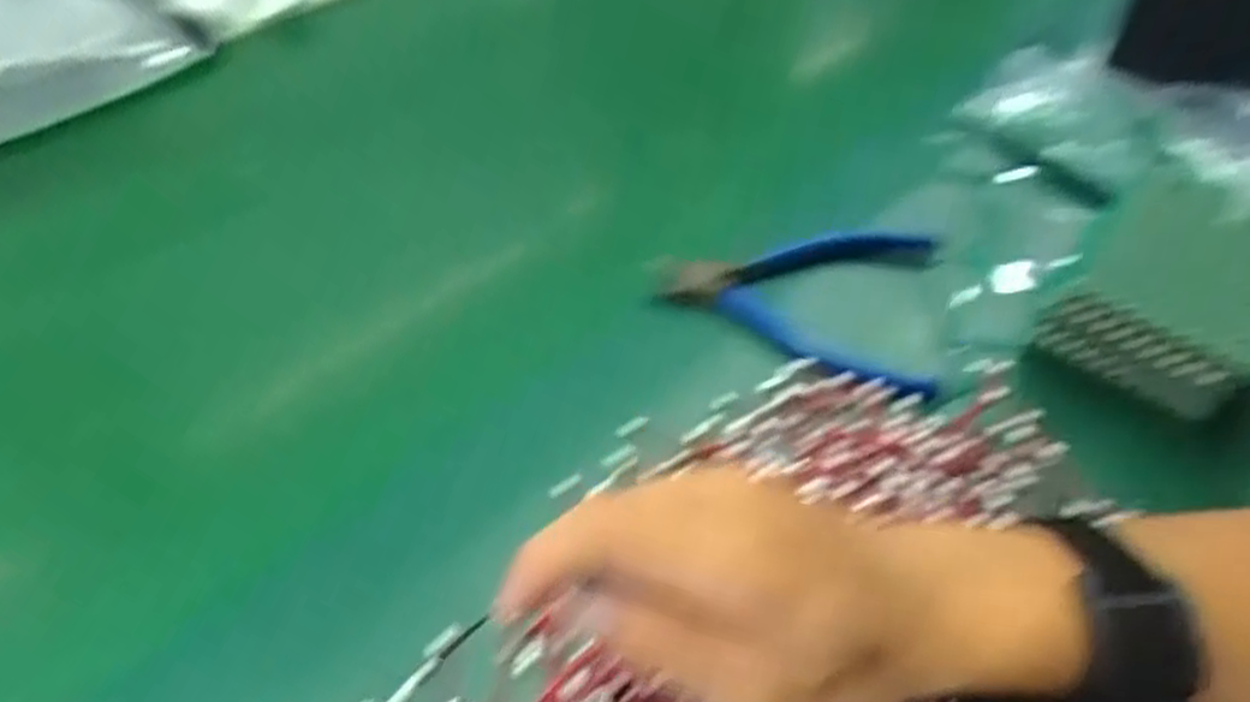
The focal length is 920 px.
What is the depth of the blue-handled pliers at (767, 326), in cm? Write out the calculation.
Edge pixels: (676, 264), (933, 264)
Actual size across the view ≈ 12.6 cm
Size in the image = 933 − 676 = 257 px
Depth = focal length × actual size ÷ size in the image = 920 × 12.6 ÷ 257 = 45.1 cm
